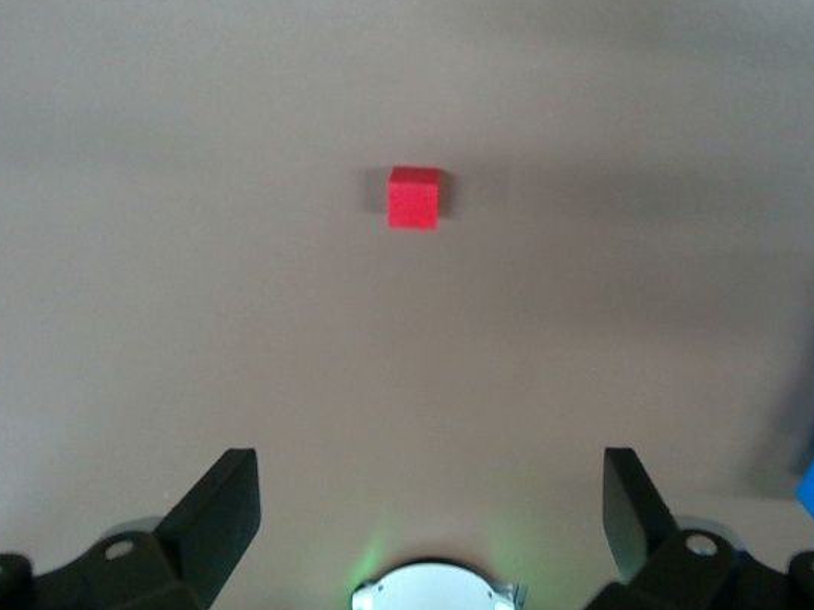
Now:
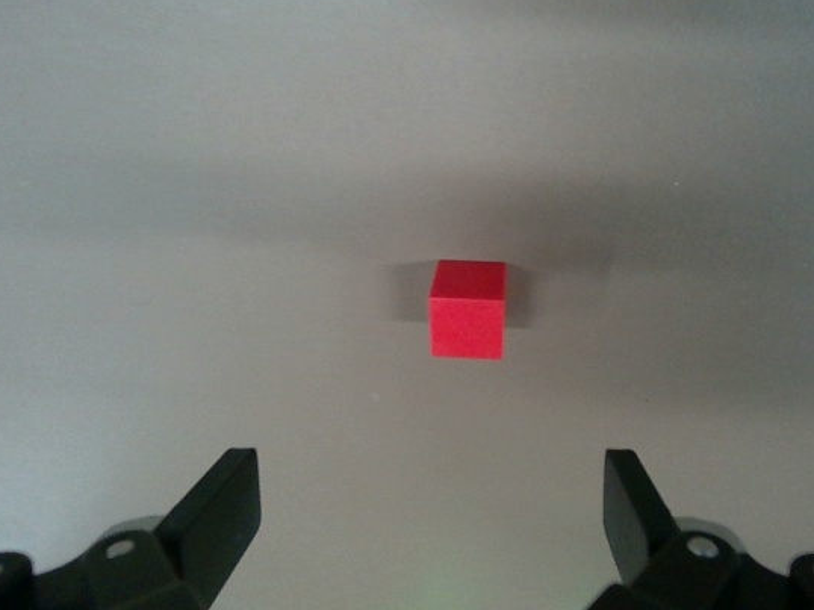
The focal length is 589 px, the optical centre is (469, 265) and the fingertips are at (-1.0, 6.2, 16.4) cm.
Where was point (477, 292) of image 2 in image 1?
[420, 180]
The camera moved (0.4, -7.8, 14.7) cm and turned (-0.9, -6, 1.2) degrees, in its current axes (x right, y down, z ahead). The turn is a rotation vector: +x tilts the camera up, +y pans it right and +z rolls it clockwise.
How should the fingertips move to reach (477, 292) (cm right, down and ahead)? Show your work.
Same point in image 1: (420, 180)
Lens distortion: small
Corrected for the turn = (420, 180) rotated by (0.9, 6, -1.2) degrees = (480, 171)
Parallax in y = 171 − 292 = -121 px
Pixels from centre = 171 − 265 = -94 px
Depth = (focal length × move down − pixels from centre × move ahead) / parallax = (589 × (-7.8) − (-94) × 14.7) / (-121) = (-4594.2 − (-1381.8)) / (-121) = -3212.4 / (-121) = 26.5 cm
Right of the camera = (x − centre x) × depth / focal length = (477 − 469) × 26.5 / 589 = 0.4 cm
Down from the camera = (y − centre y) × depth / focal length = (292 − 265) × 26.5 / 589 = 1.2 cm
From the fingertips = (right, down, depth) − fingertips = (0.4, 1.2, 26.5) − (-1.0, 6.2, 16.4) = (1.4, -5.0, 10.1) cm
Between the fingers? no
